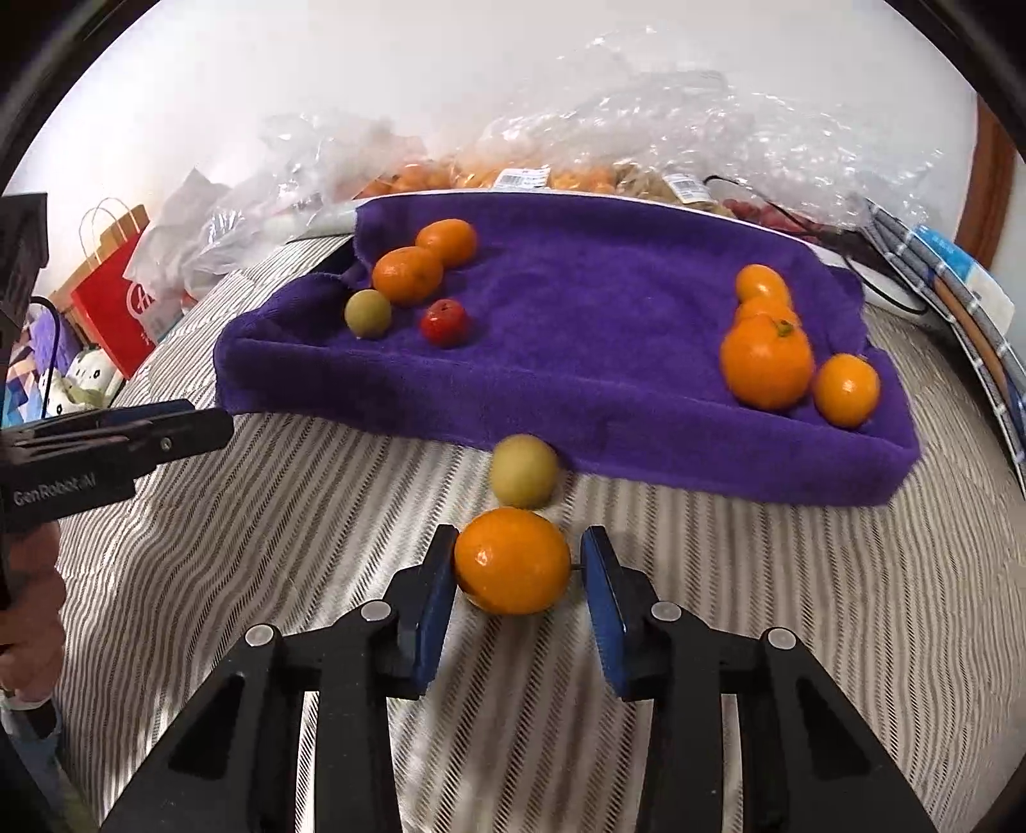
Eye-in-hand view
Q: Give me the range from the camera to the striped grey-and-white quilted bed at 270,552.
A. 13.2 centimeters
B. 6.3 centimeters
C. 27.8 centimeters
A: A
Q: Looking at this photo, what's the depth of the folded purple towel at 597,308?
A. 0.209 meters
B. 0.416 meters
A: A
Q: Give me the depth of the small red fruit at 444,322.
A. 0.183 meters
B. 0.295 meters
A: A
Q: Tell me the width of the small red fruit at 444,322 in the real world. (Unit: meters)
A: 0.024 meters
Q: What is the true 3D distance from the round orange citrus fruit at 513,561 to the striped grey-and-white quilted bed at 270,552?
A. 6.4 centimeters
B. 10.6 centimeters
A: B
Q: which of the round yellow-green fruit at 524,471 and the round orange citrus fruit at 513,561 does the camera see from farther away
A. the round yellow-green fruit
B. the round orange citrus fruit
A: A
